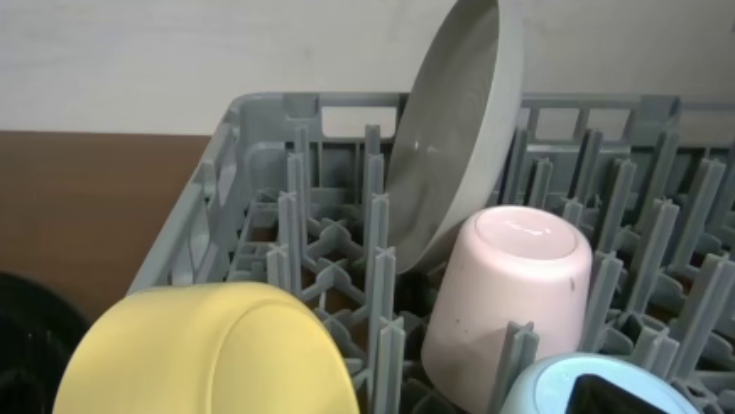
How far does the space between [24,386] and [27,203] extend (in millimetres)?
478

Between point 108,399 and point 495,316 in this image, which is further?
point 495,316

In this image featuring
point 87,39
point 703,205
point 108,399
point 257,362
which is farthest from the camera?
point 87,39

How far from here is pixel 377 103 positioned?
46.2 cm

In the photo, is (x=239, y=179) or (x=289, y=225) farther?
(x=239, y=179)

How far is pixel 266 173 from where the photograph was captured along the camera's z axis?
1.552ft

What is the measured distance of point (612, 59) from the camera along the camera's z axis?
58.9 centimetres

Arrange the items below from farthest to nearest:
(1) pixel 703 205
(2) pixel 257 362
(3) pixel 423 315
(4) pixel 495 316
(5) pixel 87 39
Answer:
(5) pixel 87 39 > (1) pixel 703 205 > (3) pixel 423 315 > (4) pixel 495 316 > (2) pixel 257 362

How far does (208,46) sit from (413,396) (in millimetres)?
438

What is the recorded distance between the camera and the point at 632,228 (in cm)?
45.6

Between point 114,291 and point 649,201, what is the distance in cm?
42.4

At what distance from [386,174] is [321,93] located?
8.8cm

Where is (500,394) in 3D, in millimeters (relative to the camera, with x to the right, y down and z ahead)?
(58, 82, 250)

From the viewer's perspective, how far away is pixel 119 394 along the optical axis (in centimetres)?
15.2

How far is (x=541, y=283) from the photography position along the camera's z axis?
248mm

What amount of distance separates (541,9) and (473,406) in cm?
42.8

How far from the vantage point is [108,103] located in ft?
1.983

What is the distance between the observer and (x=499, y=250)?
25.5 cm

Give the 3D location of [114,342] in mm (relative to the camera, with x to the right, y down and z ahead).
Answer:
(-80, 43, 164)

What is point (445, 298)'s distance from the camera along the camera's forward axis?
28.0cm

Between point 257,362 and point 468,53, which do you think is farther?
point 468,53

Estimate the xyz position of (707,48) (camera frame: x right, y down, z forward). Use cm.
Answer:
(33.5, -15.8, 58.4)

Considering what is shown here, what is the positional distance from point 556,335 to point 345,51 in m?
0.406
